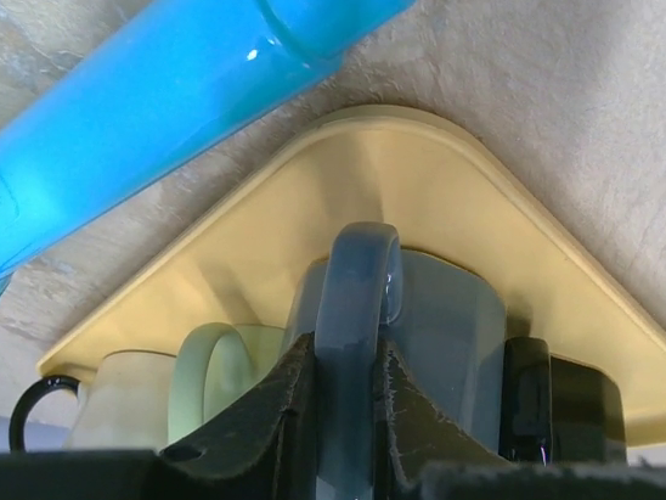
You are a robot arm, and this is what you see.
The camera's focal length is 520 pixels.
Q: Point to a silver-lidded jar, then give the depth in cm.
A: This photo doesn't show any silver-lidded jar.
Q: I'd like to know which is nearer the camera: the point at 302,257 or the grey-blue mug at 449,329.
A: the grey-blue mug at 449,329
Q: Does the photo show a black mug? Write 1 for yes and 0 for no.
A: 1
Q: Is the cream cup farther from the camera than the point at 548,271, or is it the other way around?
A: the cream cup
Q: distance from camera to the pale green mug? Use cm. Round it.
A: 19 cm
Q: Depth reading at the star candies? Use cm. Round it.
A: No star candies in view, so I can't say.
